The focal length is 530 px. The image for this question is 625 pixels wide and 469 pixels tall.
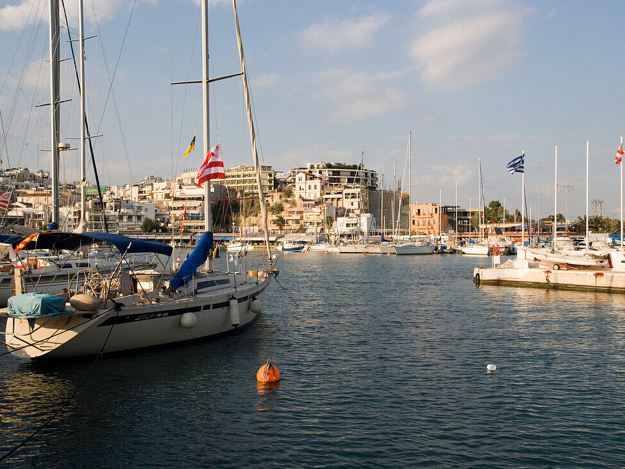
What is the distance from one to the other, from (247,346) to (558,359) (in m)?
11.8

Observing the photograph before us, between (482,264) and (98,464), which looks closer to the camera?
(98,464)

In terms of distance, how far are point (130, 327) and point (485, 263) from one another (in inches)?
2616

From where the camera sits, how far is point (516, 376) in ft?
57.5

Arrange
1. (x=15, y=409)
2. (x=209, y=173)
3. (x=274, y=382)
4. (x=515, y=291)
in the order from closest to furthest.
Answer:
(x=15, y=409)
(x=274, y=382)
(x=209, y=173)
(x=515, y=291)

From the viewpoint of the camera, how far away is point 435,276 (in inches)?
2206

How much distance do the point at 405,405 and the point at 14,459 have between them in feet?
31.1

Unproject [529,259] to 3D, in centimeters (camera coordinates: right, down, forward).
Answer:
(1967, 227, 4850)

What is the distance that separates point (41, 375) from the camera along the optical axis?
16.7 m

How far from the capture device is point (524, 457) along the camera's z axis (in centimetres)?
1151

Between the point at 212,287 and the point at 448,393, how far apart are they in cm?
1095

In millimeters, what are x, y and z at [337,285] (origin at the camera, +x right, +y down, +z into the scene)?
(2222, 4506, 47597)

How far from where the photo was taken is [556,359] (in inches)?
775

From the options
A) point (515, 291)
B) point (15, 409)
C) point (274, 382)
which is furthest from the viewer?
point (515, 291)

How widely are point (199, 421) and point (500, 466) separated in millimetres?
7132

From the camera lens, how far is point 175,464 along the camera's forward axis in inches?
435

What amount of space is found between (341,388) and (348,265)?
5912cm

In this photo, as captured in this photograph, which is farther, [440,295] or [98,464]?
[440,295]

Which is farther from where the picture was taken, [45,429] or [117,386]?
[117,386]

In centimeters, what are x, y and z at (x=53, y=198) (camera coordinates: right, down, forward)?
(-1477, -208, 3043)

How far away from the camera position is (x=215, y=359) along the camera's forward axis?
19118mm

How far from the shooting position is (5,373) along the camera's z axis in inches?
666

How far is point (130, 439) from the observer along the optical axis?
12.2 m
